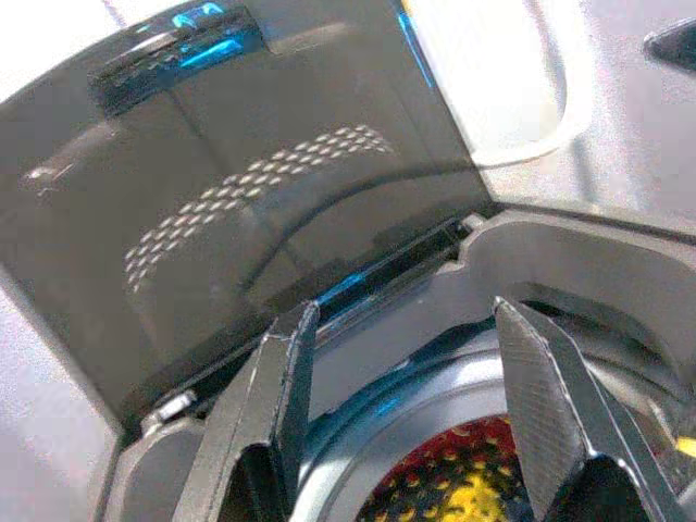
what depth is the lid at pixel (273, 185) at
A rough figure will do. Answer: About 41 centimetres from the camera.
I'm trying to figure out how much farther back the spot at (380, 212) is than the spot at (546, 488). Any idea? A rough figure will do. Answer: The spot at (380, 212) is 37 centimetres farther back.
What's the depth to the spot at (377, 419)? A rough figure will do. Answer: 44 centimetres, roughly.
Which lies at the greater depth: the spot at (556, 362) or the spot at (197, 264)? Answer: The spot at (197, 264) is more distant.
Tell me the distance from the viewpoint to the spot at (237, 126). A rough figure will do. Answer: About 40 centimetres.
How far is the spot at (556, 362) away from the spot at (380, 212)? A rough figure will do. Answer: Roughly 38 centimetres in a straight line.
